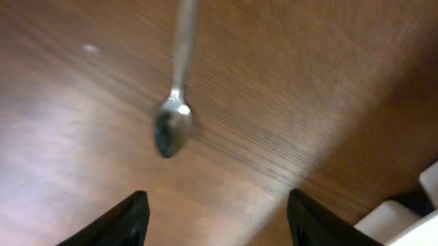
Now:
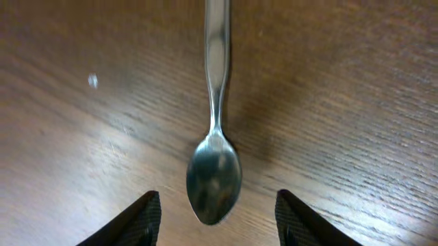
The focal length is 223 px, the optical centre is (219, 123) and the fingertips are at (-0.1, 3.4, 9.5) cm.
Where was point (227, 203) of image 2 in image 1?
[178, 145]
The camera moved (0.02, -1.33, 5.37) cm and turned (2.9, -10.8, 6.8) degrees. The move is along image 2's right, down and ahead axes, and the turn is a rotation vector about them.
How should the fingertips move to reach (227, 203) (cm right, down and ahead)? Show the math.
In image 1: (178, 145)
Lens distortion: small
Without the rotation = (178, 145) rotated by (-2.9, 10.8, -6.8) degrees = (224, 158)
Parallax in y = 158 − 203 = -45 px
Pixels from centre = 158 − 123 = 35 px
Depth = (focal length × move down − pixels from centre × move ahead) / parallax = (223 × (-1.33) − 35 × 5.37) / (-45) = (-296.59 − 187.95) / (-45) = -484.54 / (-45) = 10.8 cm
Right of the camera = (x − centre x) × depth / focal length = (227 − 219) × 10.8 / 223 = 0.4 cm
Down from the camera = (y − centre y) × depth / focal length = (203 − 123) × 10.8 / 223 = 3.9 cm
From the fingertips = (right, down, depth) − fingertips = (0.4, 3.9, 10.8) − (-0.1, 3.4, 9.5) = (0.5, 0.5, 1.3) cm
Would the fingertips close on that exact spot? maybe
